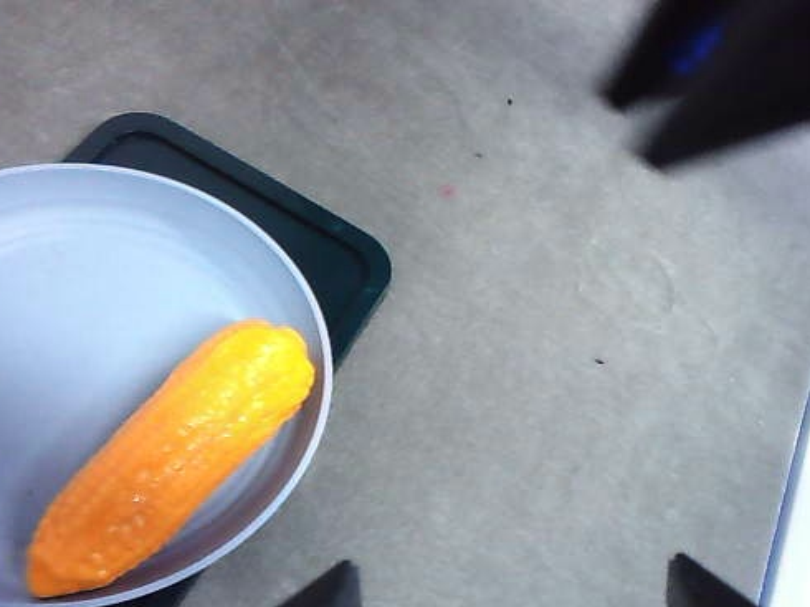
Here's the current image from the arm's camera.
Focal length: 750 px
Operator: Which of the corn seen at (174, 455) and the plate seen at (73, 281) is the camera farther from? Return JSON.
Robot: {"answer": "plate"}
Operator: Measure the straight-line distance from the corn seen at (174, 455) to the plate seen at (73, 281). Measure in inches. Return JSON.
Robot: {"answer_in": 4.7}
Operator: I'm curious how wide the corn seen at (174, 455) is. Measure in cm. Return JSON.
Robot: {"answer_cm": 4.4}
